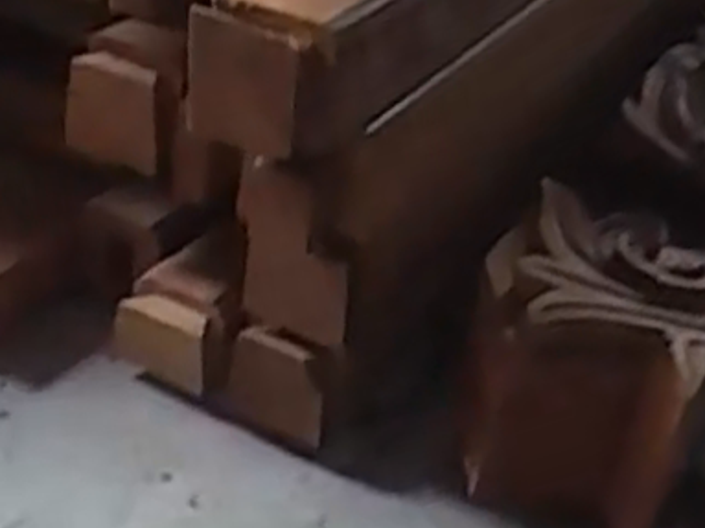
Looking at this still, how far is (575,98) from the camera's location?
49.73 inches

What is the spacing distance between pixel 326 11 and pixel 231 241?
0.919ft

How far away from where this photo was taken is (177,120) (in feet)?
3.356

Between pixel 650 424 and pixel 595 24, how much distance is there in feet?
1.610

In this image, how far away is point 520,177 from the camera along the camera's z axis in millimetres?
1191

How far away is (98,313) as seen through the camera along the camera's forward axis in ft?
4.048

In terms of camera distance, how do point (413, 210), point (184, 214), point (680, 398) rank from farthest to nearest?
point (184, 214) > point (413, 210) > point (680, 398)

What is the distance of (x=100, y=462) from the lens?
103.1cm

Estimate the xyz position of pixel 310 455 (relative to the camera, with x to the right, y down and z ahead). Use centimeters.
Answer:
(-3.6, 16.2, 107.3)

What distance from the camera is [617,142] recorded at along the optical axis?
110.5 centimetres

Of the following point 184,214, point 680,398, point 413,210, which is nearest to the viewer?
point 680,398

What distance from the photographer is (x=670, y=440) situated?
0.914 meters

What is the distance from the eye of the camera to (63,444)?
1.050 metres

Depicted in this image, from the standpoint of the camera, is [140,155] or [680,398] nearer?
[680,398]

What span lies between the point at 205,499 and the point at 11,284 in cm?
35.2

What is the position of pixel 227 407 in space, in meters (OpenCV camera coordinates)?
(-0.109, 0.125, 1.095)

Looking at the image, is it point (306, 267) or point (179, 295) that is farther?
point (179, 295)

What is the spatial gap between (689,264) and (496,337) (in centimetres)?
19.4

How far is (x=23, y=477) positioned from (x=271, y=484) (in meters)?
0.202

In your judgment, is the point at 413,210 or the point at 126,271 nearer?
the point at 413,210

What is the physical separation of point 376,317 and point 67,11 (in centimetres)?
40.7

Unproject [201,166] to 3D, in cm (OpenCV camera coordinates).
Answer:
(-12.9, -8.3, 106.3)

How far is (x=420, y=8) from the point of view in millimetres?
937
